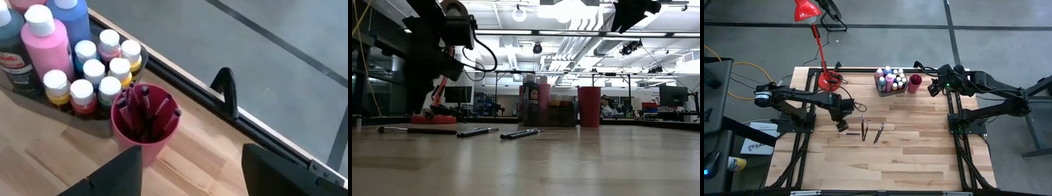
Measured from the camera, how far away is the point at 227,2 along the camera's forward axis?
6.335 ft

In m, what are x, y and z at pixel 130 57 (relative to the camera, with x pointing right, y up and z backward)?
(-0.059, 0.055, -0.364)

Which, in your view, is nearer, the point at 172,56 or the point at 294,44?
the point at 172,56

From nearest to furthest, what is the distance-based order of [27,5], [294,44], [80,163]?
1. [27,5]
2. [80,163]
3. [294,44]

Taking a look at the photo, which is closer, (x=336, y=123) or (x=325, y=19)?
(x=336, y=123)

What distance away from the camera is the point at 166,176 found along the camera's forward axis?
39.1 centimetres

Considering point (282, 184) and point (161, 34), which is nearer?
point (282, 184)

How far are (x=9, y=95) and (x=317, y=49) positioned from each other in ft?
6.481

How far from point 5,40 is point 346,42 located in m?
2.272

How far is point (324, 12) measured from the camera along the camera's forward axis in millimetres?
2105

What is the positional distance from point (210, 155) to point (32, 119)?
0.283 m

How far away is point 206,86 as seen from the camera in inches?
18.70

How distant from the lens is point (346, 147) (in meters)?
1.507

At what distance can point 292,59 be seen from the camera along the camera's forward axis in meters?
1.776

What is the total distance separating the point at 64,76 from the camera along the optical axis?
1.068 feet

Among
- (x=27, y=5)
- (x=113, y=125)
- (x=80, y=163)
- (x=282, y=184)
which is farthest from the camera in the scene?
(x=80, y=163)

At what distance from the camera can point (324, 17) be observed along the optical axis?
6.791ft

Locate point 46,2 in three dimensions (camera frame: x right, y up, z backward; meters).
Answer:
(-0.161, 0.120, -0.332)

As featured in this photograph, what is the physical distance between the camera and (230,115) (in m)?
0.433

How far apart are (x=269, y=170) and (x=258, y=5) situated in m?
2.119

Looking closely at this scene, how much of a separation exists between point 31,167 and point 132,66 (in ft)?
0.660

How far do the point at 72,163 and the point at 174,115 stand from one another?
0.597 feet

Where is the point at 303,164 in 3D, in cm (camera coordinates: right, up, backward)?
(21.1, -10.9, -42.2)
